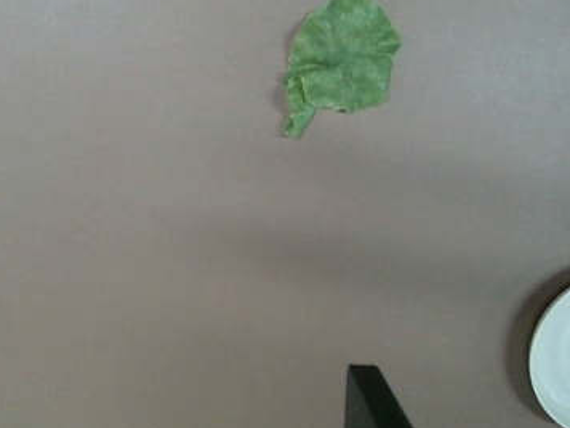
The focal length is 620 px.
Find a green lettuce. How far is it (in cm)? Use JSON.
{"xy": [346, 42], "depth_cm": 61.2}
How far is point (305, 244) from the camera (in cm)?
65.4
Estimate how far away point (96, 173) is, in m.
0.639
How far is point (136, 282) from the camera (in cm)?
65.9
